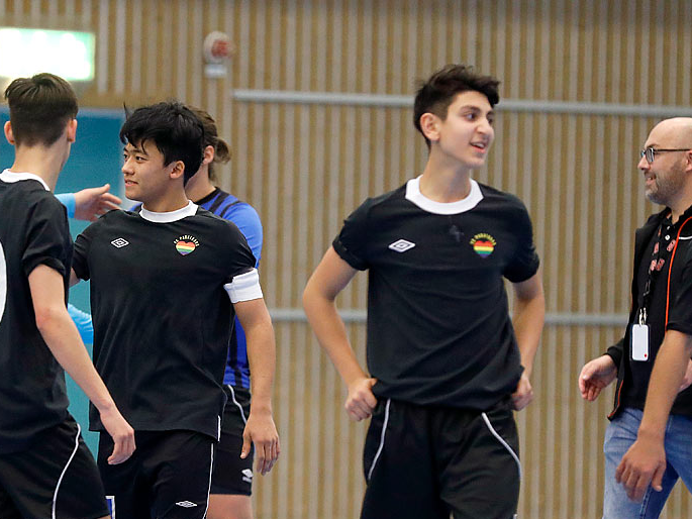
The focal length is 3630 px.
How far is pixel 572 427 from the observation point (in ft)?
97.4

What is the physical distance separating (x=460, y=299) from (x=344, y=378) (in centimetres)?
46

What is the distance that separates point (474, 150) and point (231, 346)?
349cm

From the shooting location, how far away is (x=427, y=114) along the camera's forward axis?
1029 centimetres

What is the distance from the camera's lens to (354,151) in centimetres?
2872

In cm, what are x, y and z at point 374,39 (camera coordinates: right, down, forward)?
(22, -174, 2879)

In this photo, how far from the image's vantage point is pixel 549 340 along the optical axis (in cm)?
2965

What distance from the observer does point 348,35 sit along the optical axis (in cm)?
2867

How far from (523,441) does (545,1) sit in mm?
3582

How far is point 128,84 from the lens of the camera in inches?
1081

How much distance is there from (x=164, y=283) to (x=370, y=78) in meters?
17.7

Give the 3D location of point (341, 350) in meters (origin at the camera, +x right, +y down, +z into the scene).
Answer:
(-0.01, 0.26, 10.33)

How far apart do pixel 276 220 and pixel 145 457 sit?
17.1 metres

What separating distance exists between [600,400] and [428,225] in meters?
19.7

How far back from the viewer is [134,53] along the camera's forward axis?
27.5 metres

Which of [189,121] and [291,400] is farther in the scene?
[291,400]

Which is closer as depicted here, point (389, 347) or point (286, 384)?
point (389, 347)

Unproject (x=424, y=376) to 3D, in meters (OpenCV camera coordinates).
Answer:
(0.22, 0.32, 9.97)

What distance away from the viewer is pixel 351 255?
10280mm

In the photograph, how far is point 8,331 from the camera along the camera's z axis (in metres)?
10.4
